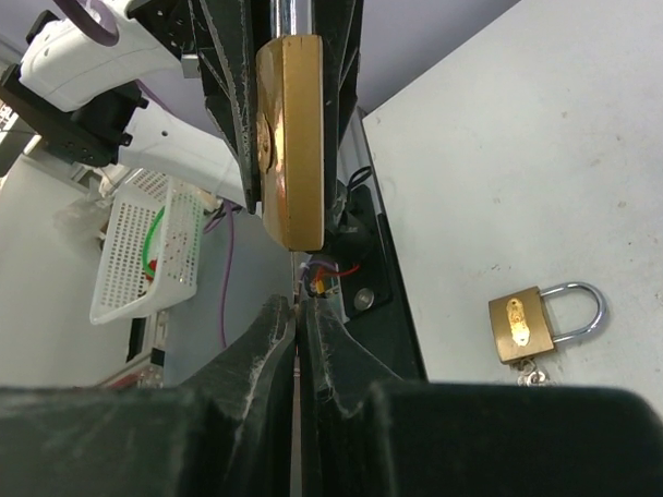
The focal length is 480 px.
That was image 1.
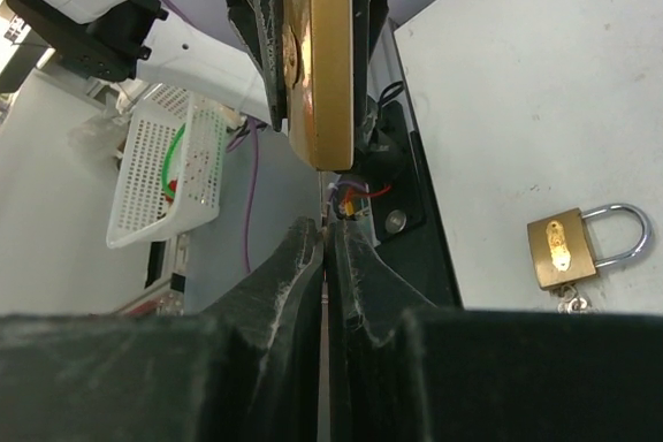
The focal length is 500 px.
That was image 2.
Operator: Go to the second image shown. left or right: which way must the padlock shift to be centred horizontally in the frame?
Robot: left
